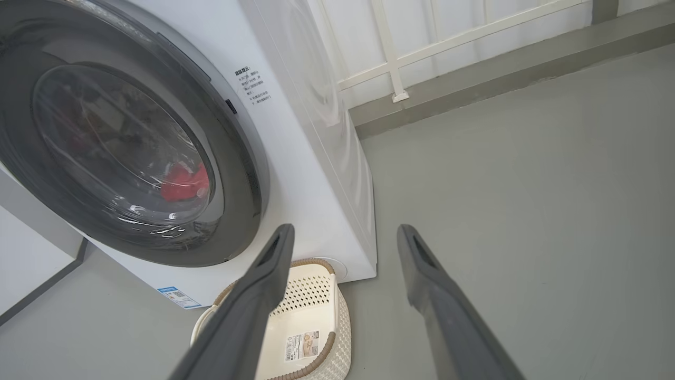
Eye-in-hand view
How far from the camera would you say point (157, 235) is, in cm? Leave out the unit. 52.1
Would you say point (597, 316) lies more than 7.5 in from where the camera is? Yes.
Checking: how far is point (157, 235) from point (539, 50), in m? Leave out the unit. 1.447
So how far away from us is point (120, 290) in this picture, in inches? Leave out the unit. 42.5
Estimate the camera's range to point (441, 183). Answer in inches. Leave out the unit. 30.4
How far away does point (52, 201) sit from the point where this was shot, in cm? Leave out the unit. 47.6
